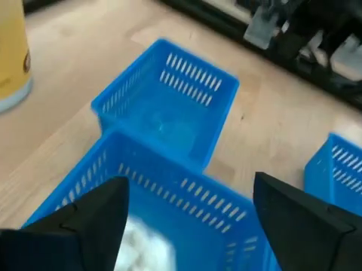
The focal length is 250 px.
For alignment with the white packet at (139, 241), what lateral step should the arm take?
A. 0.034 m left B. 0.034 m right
A
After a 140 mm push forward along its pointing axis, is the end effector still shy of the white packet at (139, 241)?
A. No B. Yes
A
